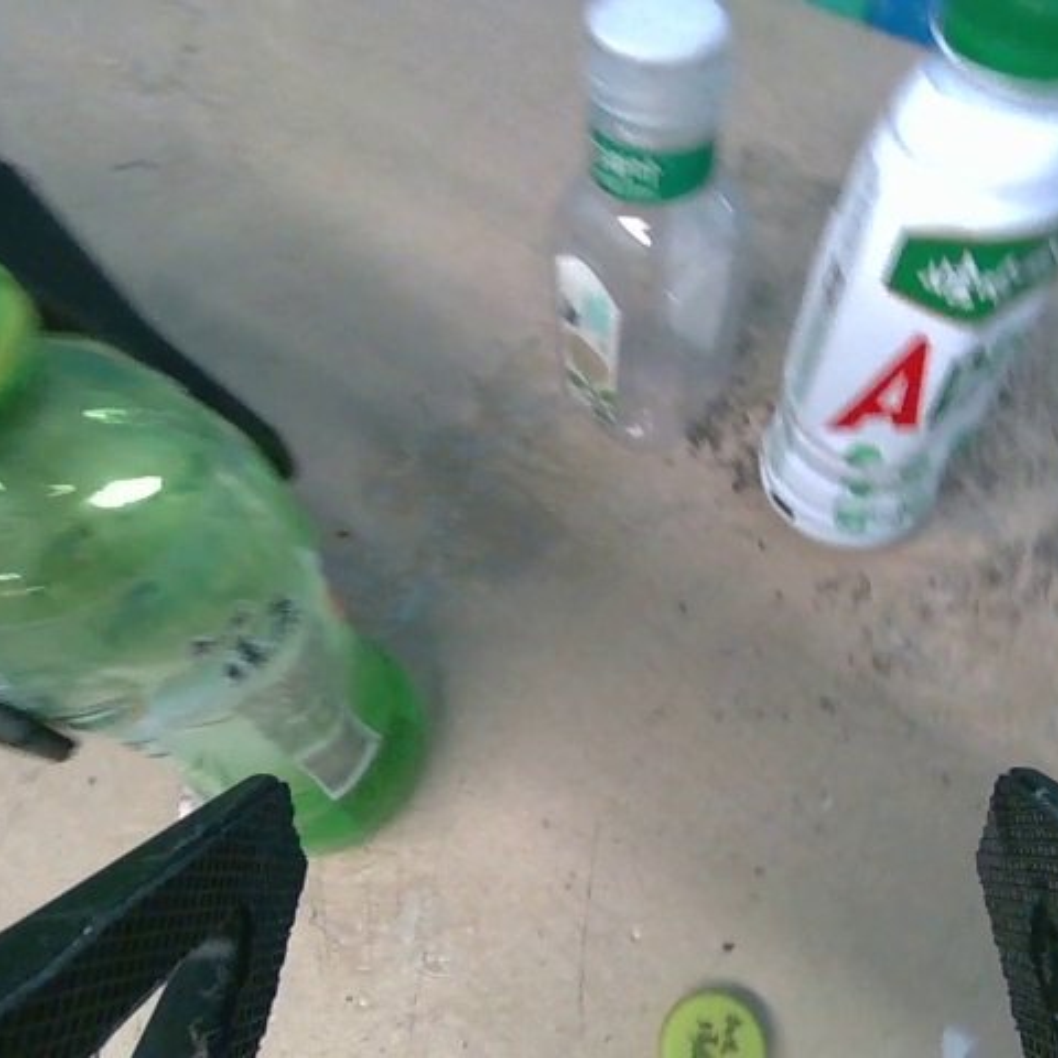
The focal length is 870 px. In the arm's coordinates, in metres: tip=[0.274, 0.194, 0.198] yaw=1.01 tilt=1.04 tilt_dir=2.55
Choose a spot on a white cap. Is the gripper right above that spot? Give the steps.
White cap: at (657, 65)
Where the gripper would land: (616, 970)
Offset right in the picture ≈ 0.008 m
Offset up in the picture ≈ 0.198 m
Picture right, in the arm's axes = (cos(yaw), sin(yaw)) = (cos(1.01), sin(1.01)) = (0.532, 0.847)
Picture up, in the arm's axes = (-sin(yaw), cos(yaw)) = (-0.847, 0.532)
Move = offset right × picture right + offset up × picture up = 0.008 × (0.532, 0.847) + 0.198 × (-0.847, 0.532) = (-0.163, 0.112) m
Target = tip + move = (0.274, 0.194) + (-0.163, 0.112) = (0.111, 0.306) m
Length of the move = √((-0.163)² + 0.112²) = 0.198 m
Lined up (within 0.02 m)? 0.198 ≥ 0.02, so no
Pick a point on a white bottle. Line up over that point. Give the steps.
White bottle: at (937, 263)
Where the gripper would land: (616, 970)
Offset right in the picture ≈ 0.078 m
Offset up in the picture ≈ 0.146 m
Picture right, in the arm's axes = (cos(yaw), sin(yaw)) = (cos(1.01), sin(1.01)) = (0.532, 0.847)
Picture up, in the arm's axes = (-sin(yaw), cos(yaw)) = (-0.847, 0.532)
Move = offset right × picture right + offset up × picture up = 0.078 × (0.532, 0.847) + 0.146 × (-0.847, 0.532) = (-0.082, 0.144) m
Target = tip + move = (0.274, 0.194) + (-0.082, 0.144) = (0.192, 0.338) m
Length of the move = √((-0.082)² + 0.144²) = 0.166 m
Lined up before the move (within 0.02 m)? 0.166 ≥ 0.02, so no
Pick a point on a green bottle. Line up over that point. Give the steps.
Green bottle: at (124, 583)
Where the gripper would land: (616, 970)
Offset right in the picture ≈ -0.079 m
Offset up in the picture ≈ 0.039 m
Picture right, in the arm's axes = (cos(yaw), sin(yaw)) = (cos(1.01), sin(1.01)) = (0.532, 0.847)
Picture up, in the arm's axes = (-sin(yaw), cos(yaw)) = (-0.847, 0.532)
Move = offset right × picture right + offset up × picture up = -0.079 × (0.532, 0.847) + 0.039 × (-0.847, 0.532) = (-0.075, -0.046) m
Target = tip + move = (0.274, 0.194) + (-0.075, -0.046) = (0.199, 0.148) m
Length of the move = √((-0.075)² + (-0.046)²) = 0.088 m
Lined up before the move (within 0.02 m)? 0.088 ≥ 0.02, so no
